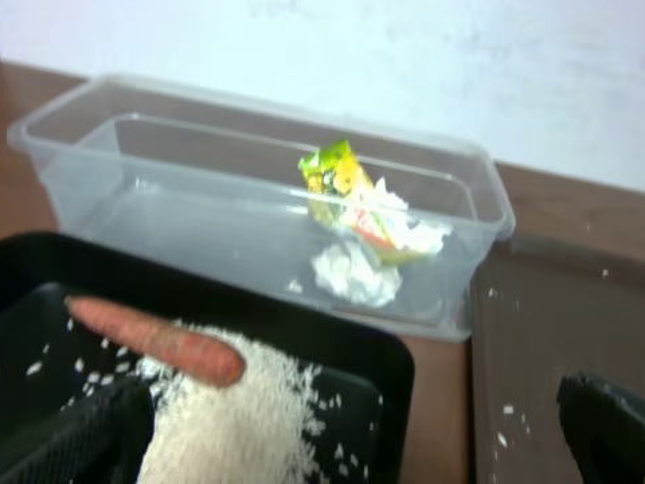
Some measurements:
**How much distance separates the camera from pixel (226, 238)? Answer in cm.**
30.0 cm.

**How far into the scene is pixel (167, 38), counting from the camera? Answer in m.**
0.584 m.

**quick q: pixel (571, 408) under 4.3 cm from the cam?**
No.

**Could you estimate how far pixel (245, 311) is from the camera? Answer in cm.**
28.6 cm.

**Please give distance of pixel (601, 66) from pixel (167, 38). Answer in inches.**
21.6 in.

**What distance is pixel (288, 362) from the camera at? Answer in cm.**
28.5 cm.

